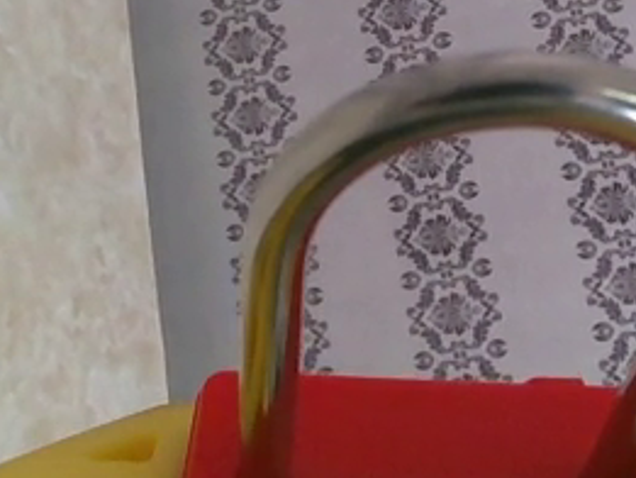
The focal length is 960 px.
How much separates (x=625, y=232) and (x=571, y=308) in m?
0.068

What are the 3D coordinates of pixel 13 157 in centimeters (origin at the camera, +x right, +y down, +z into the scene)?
(-17.4, -4.8, 56.7)

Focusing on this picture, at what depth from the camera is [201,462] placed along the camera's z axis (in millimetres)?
81

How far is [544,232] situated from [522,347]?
8.6 centimetres

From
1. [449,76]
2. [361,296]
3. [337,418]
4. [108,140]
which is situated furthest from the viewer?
[361,296]

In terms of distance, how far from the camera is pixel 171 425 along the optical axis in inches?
3.57

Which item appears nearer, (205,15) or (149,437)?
(149,437)

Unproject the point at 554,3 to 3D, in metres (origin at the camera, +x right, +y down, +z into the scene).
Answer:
(0.183, -0.181, 0.716)

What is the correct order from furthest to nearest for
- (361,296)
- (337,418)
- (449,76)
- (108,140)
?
(361,296), (108,140), (337,418), (449,76)

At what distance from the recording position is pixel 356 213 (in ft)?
2.464

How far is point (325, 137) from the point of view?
5.4 cm

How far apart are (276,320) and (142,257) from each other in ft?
2.152

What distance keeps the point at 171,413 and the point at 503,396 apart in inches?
1.20

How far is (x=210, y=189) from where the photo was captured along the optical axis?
2.567 feet

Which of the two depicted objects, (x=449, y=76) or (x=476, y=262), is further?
(x=476, y=262)

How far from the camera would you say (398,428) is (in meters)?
0.082

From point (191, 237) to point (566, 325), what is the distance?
298 millimetres

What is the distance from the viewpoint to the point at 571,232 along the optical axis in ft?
2.318

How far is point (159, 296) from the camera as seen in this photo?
779mm

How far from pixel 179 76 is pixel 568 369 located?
38.4 cm

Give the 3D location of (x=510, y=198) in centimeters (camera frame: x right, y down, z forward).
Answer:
(14.6, -3.0, 72.0)

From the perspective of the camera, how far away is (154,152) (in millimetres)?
782

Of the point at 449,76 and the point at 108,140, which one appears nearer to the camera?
the point at 449,76
